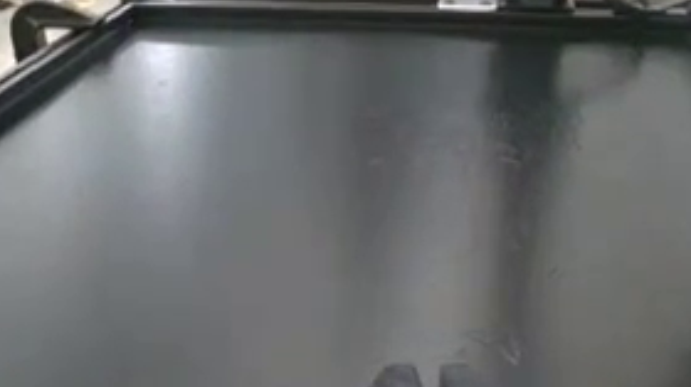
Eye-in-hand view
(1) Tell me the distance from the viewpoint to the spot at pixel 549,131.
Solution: Along the camera's viewing axis, the spot at pixel 549,131 is 51.6 cm out.
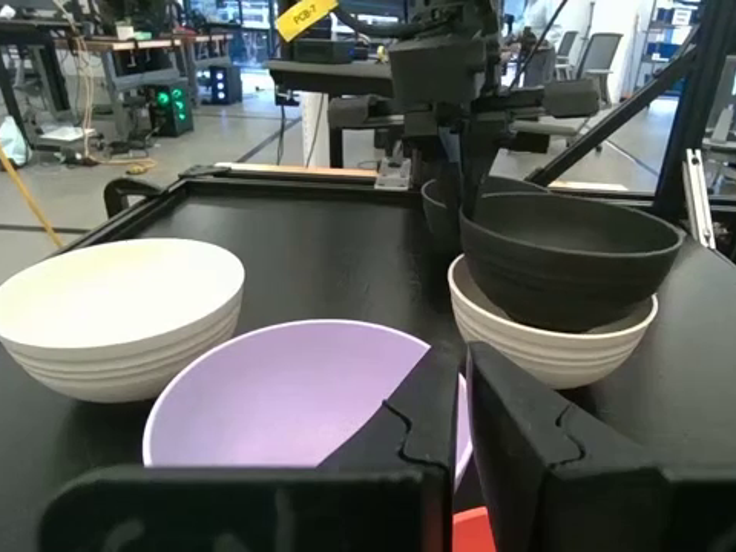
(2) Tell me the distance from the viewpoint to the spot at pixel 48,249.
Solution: Along the camera's viewing axis, the spot at pixel 48,249 is 268.6 cm out.
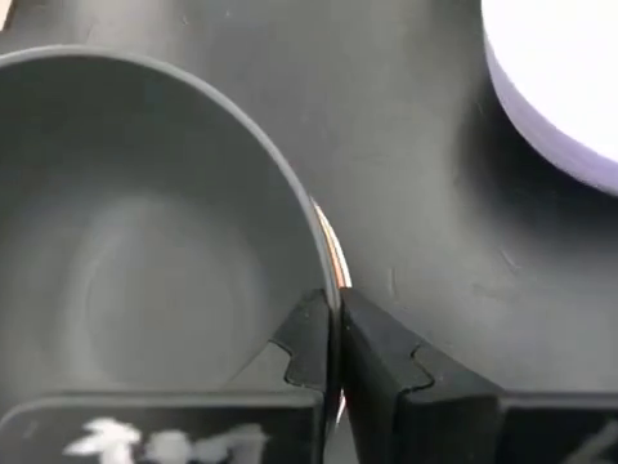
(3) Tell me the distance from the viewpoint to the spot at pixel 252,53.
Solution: Along the camera's viewing axis, the spot at pixel 252,53 is 24.6 cm out.
